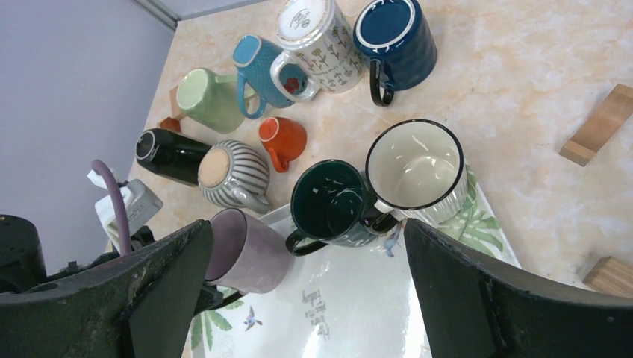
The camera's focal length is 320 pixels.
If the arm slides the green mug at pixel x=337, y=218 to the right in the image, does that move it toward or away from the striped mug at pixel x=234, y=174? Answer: away from
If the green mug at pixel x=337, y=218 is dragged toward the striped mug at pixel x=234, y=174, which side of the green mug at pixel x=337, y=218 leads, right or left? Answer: left
